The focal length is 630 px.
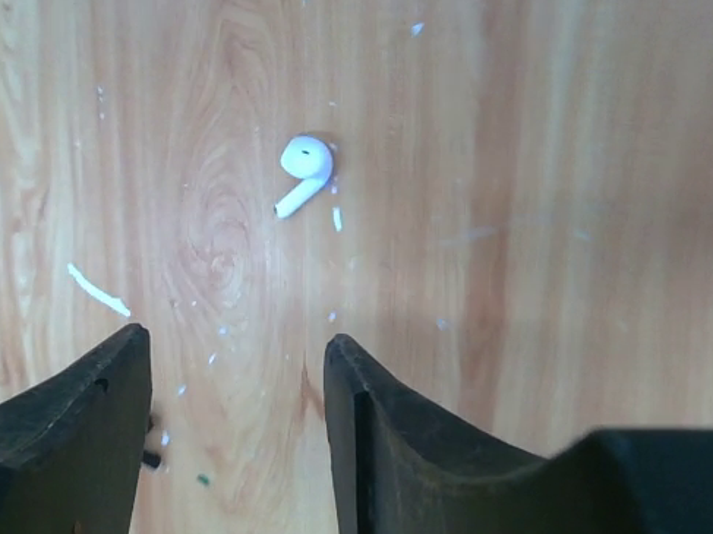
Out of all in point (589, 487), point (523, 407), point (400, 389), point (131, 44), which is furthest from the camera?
point (523, 407)

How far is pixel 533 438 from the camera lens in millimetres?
250

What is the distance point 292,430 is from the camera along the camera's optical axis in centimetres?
26.1

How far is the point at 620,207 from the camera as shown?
224 millimetres

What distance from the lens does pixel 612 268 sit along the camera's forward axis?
0.229 m

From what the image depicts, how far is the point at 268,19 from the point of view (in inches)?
8.62

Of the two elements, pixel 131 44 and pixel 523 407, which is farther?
pixel 523 407

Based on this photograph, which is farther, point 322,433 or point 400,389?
point 322,433

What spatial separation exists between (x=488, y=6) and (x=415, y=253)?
0.086 m

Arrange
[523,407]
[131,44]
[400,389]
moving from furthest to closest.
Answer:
[523,407]
[131,44]
[400,389]

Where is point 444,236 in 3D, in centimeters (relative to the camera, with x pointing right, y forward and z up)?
(3.0, 23.3, 1.1)

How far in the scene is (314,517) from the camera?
271 mm

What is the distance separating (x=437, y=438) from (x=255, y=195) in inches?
6.56

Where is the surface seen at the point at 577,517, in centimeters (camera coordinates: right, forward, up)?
(1.3, 4.1, -1.5)

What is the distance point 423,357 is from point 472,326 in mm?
22

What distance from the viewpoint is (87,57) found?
229 mm

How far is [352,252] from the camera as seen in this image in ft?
0.781

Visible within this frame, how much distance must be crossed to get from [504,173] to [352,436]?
143mm

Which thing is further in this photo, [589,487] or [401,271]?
[401,271]

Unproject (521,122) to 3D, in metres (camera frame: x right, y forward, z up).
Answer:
(0.054, 0.220, 0.048)

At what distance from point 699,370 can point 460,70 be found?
0.434 ft

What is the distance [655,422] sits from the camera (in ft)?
0.796

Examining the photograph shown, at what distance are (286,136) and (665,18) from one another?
0.409 feet
